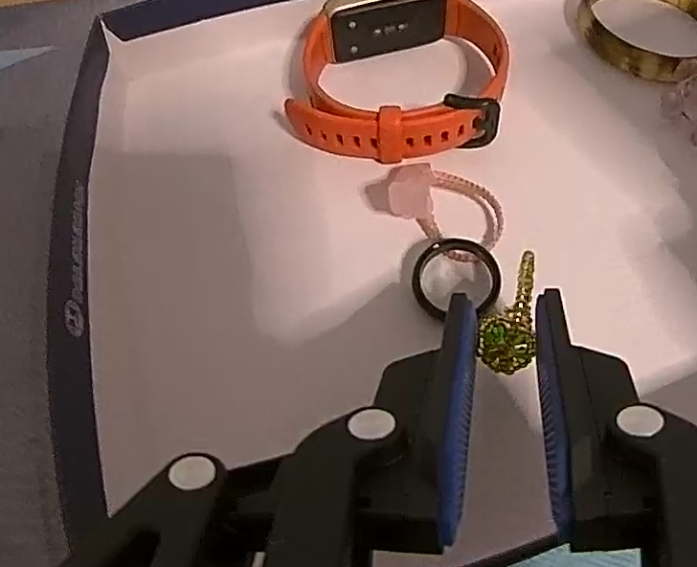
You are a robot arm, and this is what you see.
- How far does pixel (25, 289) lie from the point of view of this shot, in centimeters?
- 16.6 centimeters
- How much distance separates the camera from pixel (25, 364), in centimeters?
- 15.4 centimeters
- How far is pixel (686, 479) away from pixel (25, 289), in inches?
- 7.0 inches
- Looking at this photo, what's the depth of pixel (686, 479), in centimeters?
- 6.4 centimeters
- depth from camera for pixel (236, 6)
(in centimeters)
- 19.0 centimeters
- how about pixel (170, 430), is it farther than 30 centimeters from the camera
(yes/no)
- no
